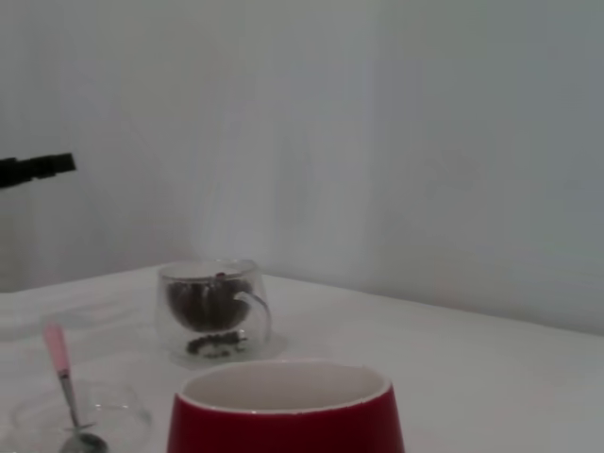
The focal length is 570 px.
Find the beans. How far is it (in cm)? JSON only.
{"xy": [204, 302], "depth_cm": 46.9}
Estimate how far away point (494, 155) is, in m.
0.566
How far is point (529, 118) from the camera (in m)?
0.540
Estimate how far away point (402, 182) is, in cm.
62.9
